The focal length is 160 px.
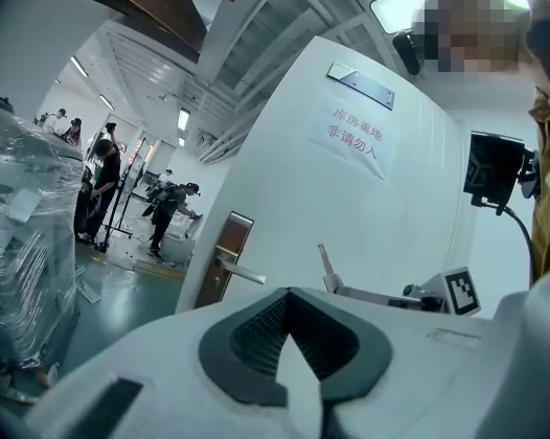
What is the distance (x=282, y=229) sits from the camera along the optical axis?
17.88 inches

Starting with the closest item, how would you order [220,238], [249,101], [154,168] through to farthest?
[220,238] → [249,101] → [154,168]

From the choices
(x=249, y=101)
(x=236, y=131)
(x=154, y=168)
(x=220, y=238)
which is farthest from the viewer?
(x=154, y=168)

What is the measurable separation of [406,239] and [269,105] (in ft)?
2.20

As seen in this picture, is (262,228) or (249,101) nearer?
(262,228)

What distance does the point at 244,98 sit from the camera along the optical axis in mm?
1658

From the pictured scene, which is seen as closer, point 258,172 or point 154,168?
point 258,172

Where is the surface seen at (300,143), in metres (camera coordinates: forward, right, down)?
(0.458, 0.079, -0.238)

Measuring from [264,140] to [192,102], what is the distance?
10.995 feet

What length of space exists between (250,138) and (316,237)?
0.37 metres

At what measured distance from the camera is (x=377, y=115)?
466 millimetres

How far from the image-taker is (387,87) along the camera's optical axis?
0.47 m

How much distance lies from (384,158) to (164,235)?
10.044ft

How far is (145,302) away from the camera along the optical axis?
126.1cm

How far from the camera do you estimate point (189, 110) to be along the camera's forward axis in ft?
8.37

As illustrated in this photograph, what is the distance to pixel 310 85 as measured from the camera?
0.46m

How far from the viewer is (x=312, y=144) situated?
1.507 feet

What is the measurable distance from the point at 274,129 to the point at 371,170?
0.35 m

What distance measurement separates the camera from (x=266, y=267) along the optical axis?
1.477 ft

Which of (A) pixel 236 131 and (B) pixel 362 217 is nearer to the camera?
(B) pixel 362 217

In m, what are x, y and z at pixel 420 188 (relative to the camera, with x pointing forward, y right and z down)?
(0.464, 0.559, -0.114)

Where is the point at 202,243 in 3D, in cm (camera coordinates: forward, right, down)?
(44.5, -21.6, 7.1)

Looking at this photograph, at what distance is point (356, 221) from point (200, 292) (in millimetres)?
530
